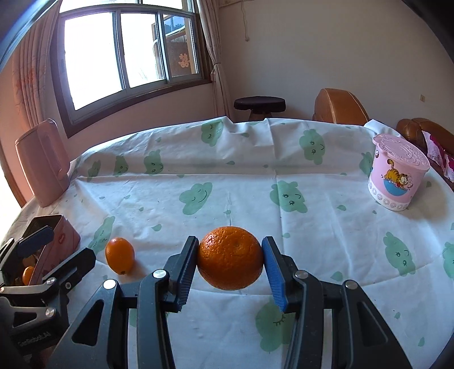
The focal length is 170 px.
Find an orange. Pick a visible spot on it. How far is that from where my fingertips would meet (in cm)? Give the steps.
Where the fingertips would meet: at (230, 243), depth ≈ 12.9 cm
Orange: at (230, 255), depth ≈ 10.0 cm
Forward = object depth − fingertip depth = 10.0 − 12.9 = -2.9 cm
Right of the fingertips ≈ 0.0 cm
Down from the fingertips ≈ -0.1 cm
Distance = √(forward² + right² + down²) = √((-2.9)² + 0.0² + (-0.1)²) = 2.9 cm
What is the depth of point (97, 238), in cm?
18.6
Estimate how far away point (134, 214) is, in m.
0.219
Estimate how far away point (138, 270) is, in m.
0.152
